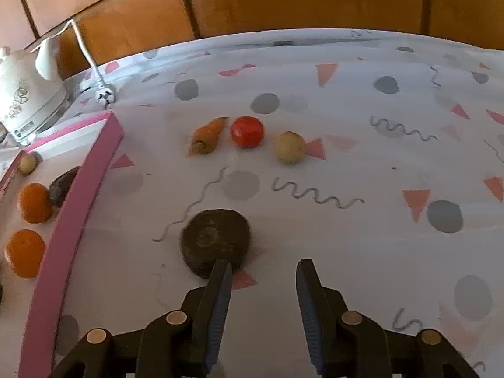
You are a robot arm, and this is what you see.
<question>how wide would u say the red tomato is
Options: 28 mm | 17 mm</question>
<answer>28 mm</answer>
<question>From where the camera stands, is the dark round fruit at pixel (x=216, y=233) or the small carrot closer?
Options: the small carrot | the dark round fruit</question>
<answer>the dark round fruit</answer>
<question>Give me the depth of the red tomato.
Options: 930 mm | 222 mm | 358 mm | 577 mm</question>
<answer>222 mm</answer>
